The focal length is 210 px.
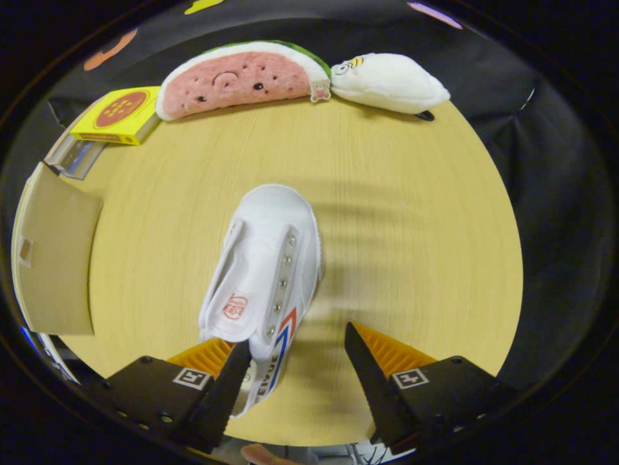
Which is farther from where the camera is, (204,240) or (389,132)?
(389,132)

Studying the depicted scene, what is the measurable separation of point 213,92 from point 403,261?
0.37 meters

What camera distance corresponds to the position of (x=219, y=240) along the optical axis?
0.20 m

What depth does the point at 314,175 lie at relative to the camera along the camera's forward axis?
0.23m

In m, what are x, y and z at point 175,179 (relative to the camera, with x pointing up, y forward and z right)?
(0.083, 0.230, -0.180)

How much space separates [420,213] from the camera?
22.1 cm

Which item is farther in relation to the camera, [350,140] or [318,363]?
[350,140]

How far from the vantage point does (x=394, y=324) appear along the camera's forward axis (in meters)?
0.17

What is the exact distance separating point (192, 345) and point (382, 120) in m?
0.44

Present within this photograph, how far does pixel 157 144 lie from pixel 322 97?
29.9cm

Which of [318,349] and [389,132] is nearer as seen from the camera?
[318,349]

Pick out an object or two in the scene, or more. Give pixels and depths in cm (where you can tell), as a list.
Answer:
- watermelon plush [240, 77]
- wooden table [404, 245]: 20.6 cm
- white canvas shoe [265, 284]

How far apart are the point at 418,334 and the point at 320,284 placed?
0.12 metres

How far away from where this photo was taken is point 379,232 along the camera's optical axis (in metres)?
0.21

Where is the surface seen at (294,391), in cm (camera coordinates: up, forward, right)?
(-18.2, 14.6, -1.5)

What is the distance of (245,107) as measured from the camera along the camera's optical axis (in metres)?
0.29

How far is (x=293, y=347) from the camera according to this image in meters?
0.17

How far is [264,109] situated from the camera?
0.28 metres
